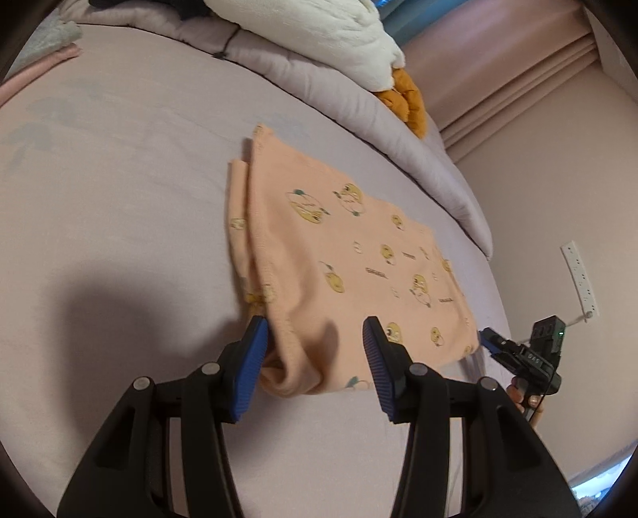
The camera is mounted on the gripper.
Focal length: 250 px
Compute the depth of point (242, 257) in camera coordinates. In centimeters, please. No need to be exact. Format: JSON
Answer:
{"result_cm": 16}
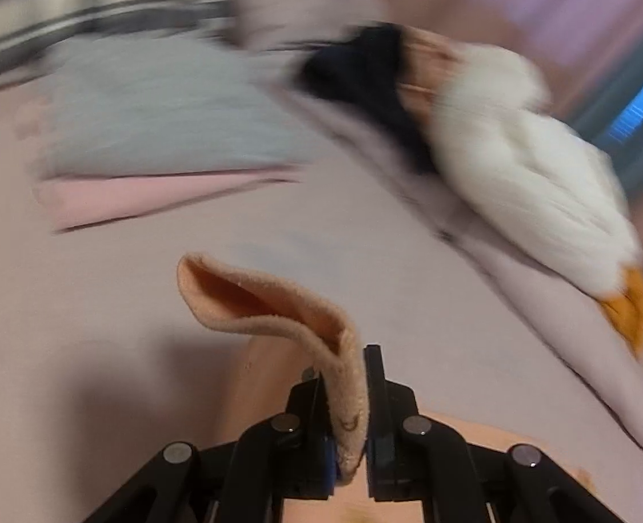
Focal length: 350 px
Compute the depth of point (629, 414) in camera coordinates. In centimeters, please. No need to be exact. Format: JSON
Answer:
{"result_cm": 45}
